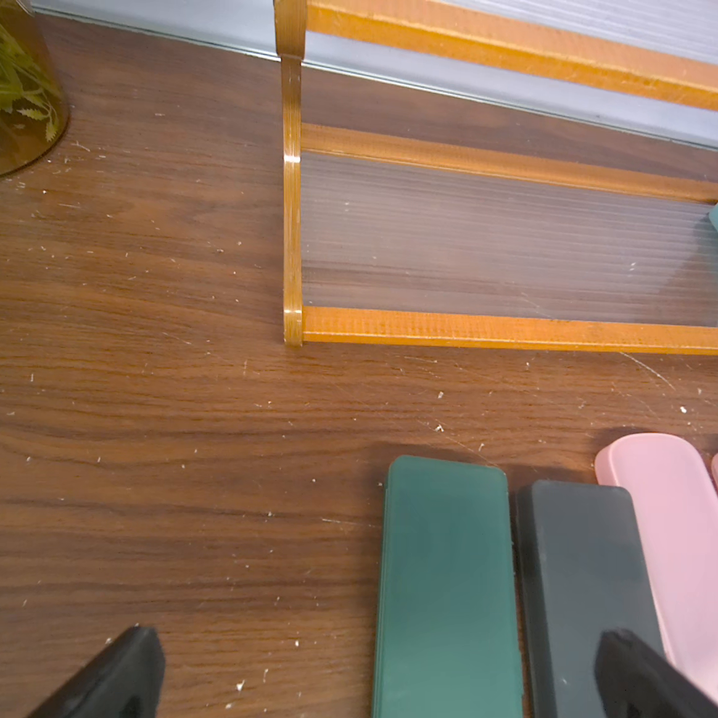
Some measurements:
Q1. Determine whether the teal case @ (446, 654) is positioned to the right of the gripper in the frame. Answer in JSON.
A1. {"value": true}

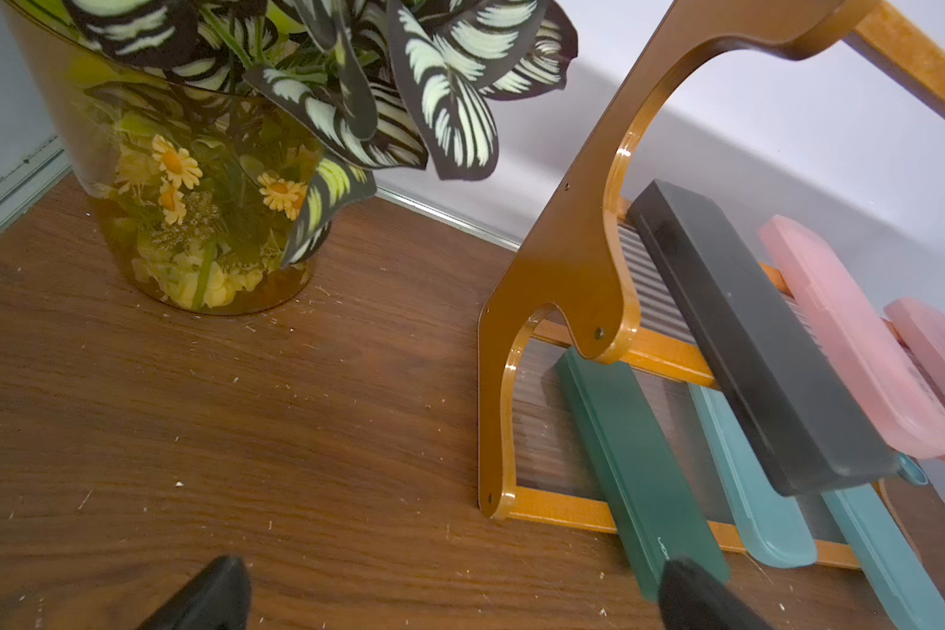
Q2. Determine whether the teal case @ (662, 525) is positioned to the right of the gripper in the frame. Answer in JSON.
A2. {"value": true}

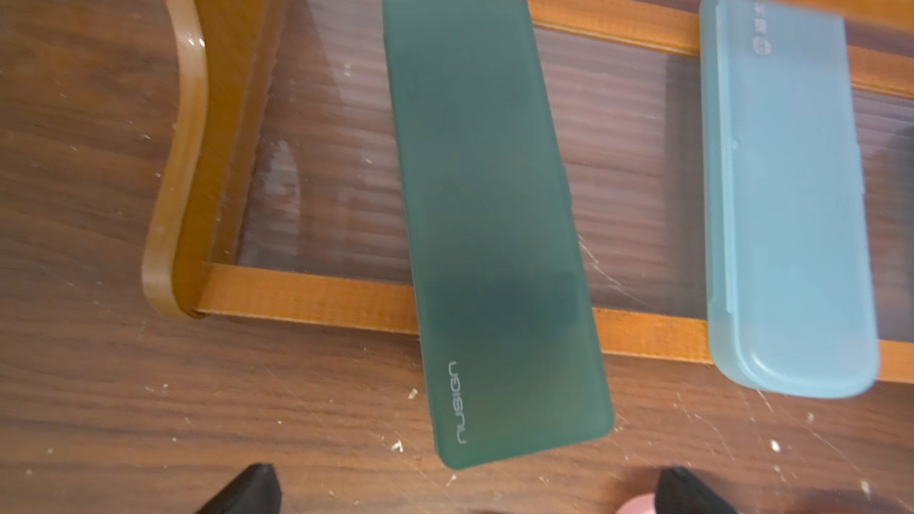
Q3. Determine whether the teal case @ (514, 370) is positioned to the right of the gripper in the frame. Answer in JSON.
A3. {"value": true}

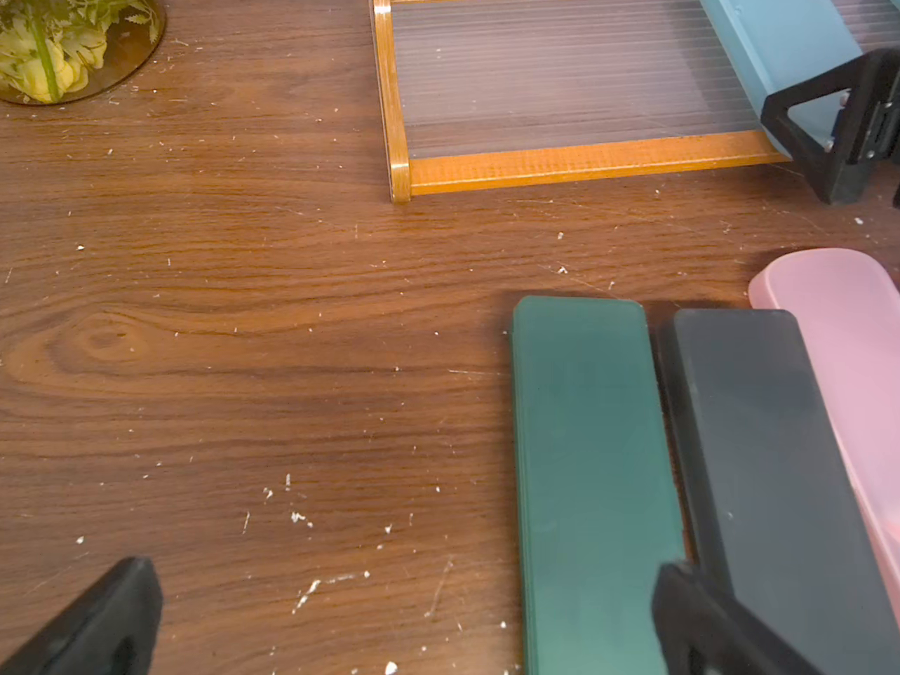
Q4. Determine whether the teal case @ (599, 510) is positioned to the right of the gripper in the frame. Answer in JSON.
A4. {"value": true}

